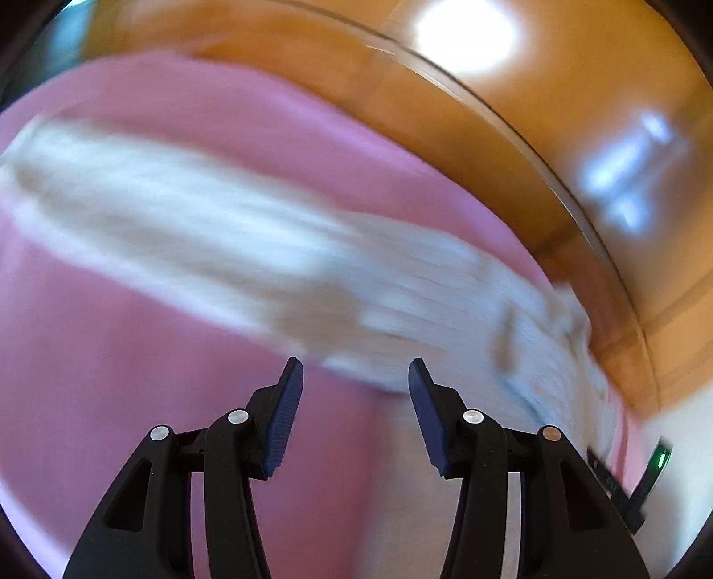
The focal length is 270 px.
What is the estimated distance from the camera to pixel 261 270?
14.8 cm

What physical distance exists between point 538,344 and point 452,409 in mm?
221

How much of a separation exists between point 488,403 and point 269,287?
0.571ft

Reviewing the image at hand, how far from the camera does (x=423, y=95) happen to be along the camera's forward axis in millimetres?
298

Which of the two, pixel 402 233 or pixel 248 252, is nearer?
pixel 248 252

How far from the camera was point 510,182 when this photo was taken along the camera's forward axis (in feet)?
1.123

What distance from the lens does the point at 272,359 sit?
128mm

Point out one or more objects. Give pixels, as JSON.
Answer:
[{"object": "green light", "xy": [661, 459]}]

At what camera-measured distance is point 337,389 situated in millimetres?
137

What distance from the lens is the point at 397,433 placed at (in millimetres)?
139

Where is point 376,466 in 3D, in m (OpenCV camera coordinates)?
(0.010, 0.087, 0.123)

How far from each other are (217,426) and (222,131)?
0.792 ft

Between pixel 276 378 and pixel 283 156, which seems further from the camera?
pixel 283 156

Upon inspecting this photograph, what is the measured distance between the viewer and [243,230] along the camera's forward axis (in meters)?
0.147

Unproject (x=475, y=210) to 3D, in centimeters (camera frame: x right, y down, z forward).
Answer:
(16.1, -11.9, 34.0)

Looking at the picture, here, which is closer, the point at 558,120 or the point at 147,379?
the point at 147,379

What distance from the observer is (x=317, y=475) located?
10.8cm

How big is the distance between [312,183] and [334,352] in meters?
0.142
